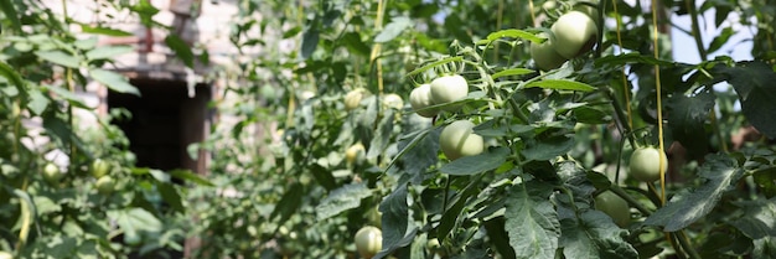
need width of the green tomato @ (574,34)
Approximately 0.06 metres

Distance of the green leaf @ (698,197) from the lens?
Approximately 1.67 metres

